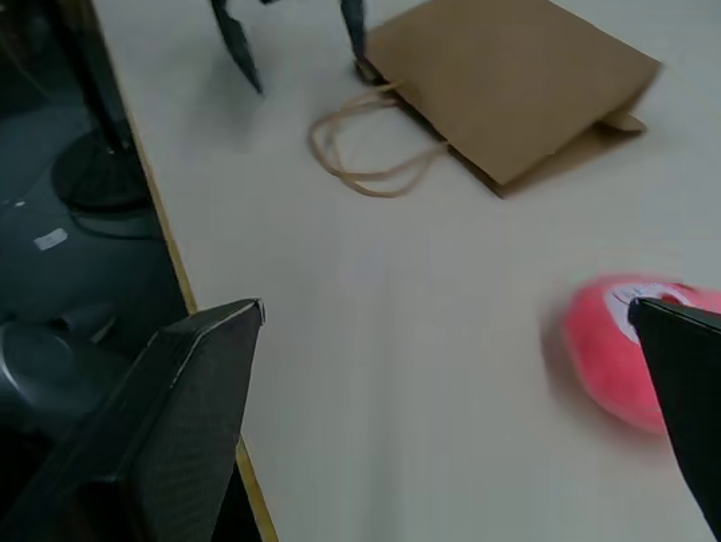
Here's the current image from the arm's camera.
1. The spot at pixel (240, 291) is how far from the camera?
Roughly 32.5 centimetres.
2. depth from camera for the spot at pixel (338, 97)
The camera is 44.6 centimetres from the spot at pixel (338, 97).
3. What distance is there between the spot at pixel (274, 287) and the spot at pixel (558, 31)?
Somewhere around 31.3 centimetres.
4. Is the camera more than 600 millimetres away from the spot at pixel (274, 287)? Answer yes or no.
No
